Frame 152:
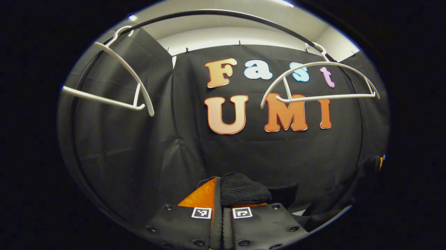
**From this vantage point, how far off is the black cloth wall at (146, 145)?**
It's about 0.575 m away.

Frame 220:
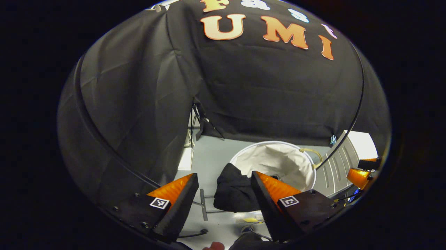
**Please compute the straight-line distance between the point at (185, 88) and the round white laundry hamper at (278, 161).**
approx 0.880 m

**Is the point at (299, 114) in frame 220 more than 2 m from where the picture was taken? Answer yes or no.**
no

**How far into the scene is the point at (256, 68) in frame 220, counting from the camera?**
Around 0.644 m.

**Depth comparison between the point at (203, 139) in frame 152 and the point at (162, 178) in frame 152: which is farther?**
Probably the point at (203, 139) in frame 152.

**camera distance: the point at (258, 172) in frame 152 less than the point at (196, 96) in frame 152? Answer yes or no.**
yes

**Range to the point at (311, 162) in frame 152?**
About 0.670 m.

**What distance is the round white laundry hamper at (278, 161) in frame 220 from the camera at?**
The round white laundry hamper at (278, 161) in frame 220 sits about 0.542 m away.

